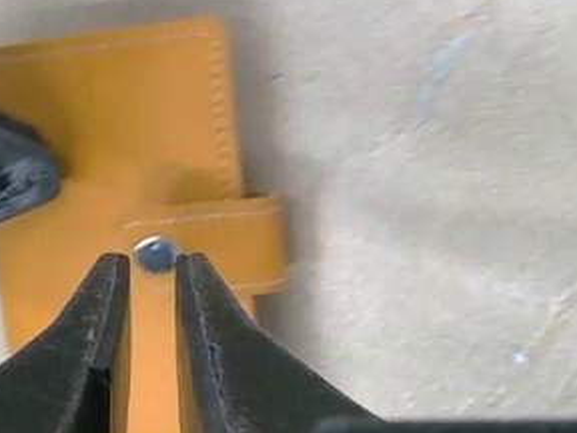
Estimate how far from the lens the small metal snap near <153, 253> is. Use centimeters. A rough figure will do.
Looks like 20 cm.
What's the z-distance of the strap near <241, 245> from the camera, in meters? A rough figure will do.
Maybe 0.19 m.
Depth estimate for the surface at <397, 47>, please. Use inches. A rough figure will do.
Roughly 7 in from the viewpoint.
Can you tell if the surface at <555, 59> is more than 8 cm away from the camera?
Yep
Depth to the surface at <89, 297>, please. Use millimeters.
Roughly 115 mm from the viewpoint.
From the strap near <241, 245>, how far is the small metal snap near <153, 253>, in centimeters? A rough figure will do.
I'd say 2 cm.
